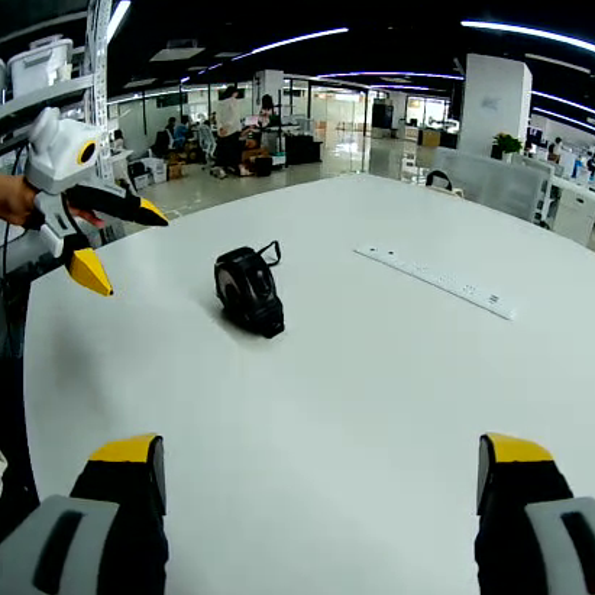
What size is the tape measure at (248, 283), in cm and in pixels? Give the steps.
Actual size ≈ 9.8 cm
Edge pixels: (246, 246), (251, 330)
Size in pixels = √((251 - 246)² + (330 - 246)²) = 84 px
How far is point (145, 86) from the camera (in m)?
4.317
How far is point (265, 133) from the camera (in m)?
4.504
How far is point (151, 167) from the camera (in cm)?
394.4
